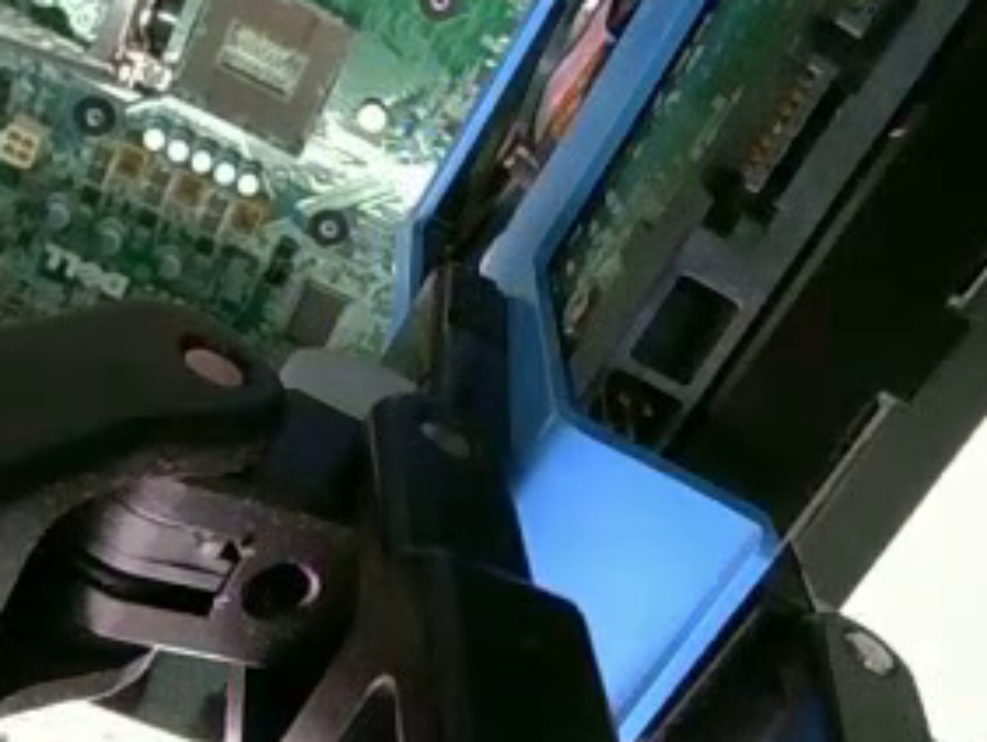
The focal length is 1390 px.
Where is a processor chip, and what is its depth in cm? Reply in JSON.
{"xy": [264, 64], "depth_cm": 39.5}
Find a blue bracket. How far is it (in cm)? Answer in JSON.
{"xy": [638, 544], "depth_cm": 12.8}
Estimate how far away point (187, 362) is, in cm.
10.7
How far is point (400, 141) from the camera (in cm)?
41.0
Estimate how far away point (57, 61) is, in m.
0.393
